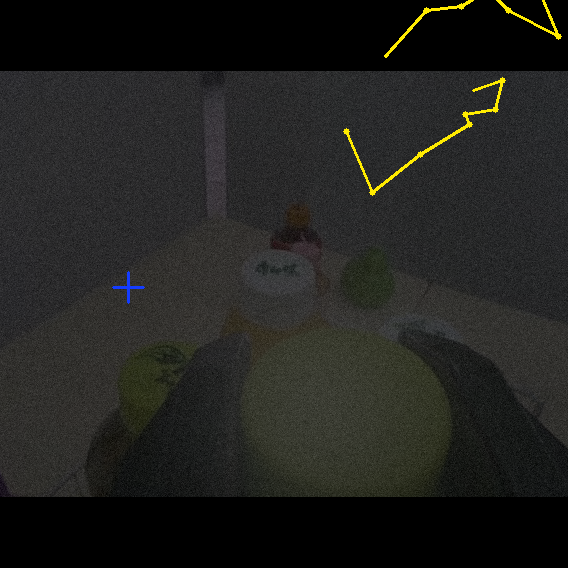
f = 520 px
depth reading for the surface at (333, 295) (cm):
69.3
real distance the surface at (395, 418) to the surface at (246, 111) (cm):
95.7
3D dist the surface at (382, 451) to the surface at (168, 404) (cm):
2.9
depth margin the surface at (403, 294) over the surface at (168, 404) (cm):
63.5
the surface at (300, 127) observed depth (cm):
92.3
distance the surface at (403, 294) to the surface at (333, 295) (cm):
9.7
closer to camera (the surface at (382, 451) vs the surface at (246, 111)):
surface at (382, 451)
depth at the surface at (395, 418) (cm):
7.1
